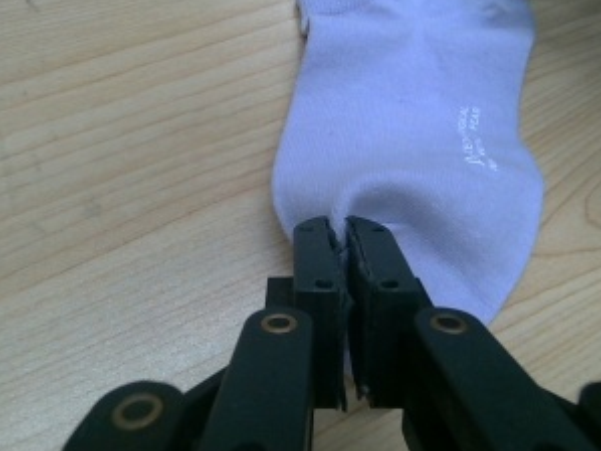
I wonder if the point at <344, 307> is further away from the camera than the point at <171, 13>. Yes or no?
no

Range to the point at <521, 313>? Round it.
13 centimeters

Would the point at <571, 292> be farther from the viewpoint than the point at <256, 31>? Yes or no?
no

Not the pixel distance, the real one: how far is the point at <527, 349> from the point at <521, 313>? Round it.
1 centimeter

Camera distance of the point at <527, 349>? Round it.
12 centimeters

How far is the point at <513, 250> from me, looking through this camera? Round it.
11 centimeters

